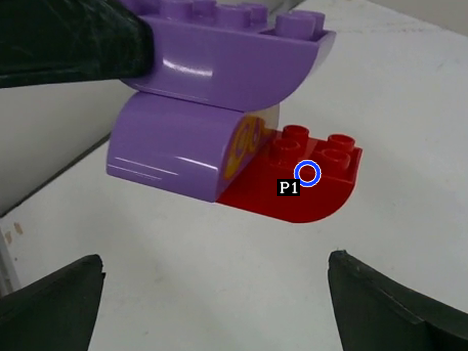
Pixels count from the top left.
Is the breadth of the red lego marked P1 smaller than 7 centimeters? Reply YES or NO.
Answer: YES.
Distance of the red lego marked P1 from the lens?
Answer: 11.9 centimeters.
